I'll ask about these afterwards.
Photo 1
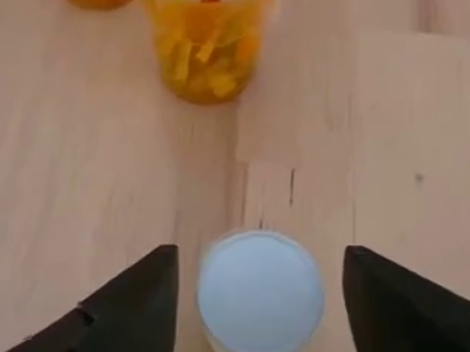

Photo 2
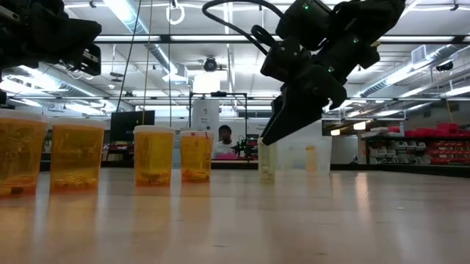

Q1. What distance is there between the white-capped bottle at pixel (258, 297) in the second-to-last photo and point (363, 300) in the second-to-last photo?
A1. 21 mm

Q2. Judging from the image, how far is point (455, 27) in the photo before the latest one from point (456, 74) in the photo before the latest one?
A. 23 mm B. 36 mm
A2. A.

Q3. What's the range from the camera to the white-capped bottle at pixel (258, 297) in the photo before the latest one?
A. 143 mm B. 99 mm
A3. B.

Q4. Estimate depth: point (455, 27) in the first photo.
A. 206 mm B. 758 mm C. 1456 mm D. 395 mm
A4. A.

